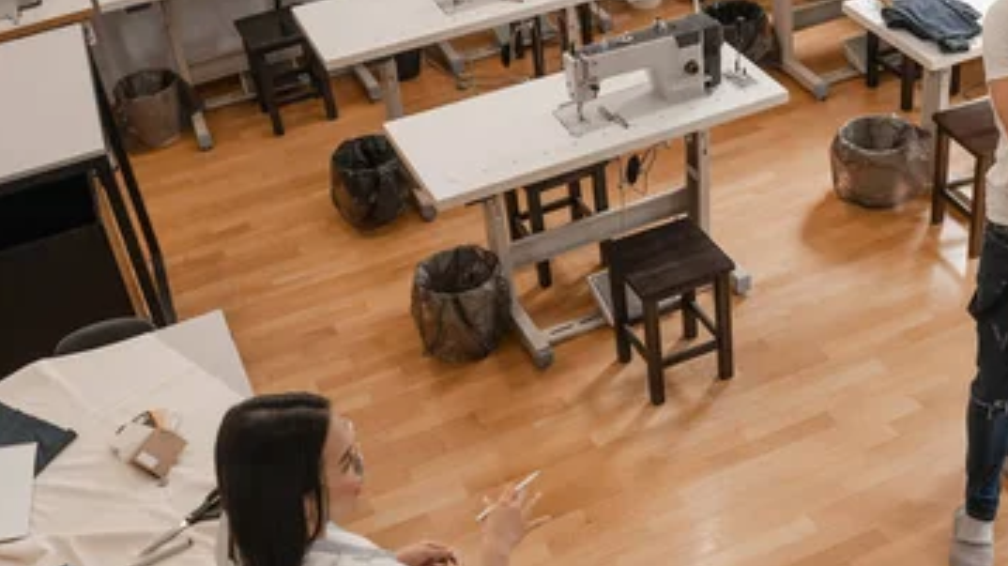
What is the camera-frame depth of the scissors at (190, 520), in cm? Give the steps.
Edge pixels: (140, 556), (218, 488)
Physical size parallel to the image plane ≈ 19.2 cm
Apparent size = √((218 − 140)² + (556 − 488)²) = 103 px
Focal length ≈ 1280 px
Depth = focal length × physical size / apparent size = 1280 × 19.2 / 103 = 238.6 cm
